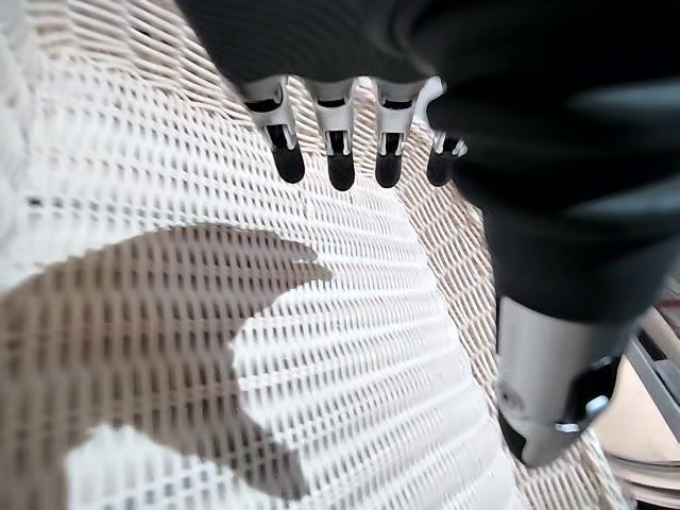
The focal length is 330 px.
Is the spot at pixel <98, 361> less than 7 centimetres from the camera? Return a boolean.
False
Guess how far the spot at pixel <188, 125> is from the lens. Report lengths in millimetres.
197 millimetres
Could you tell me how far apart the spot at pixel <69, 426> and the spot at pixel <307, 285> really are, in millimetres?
123 millimetres
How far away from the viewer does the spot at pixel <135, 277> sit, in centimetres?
13.7 centimetres
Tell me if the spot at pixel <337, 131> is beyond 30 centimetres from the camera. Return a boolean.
False
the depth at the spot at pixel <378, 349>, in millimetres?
219 millimetres
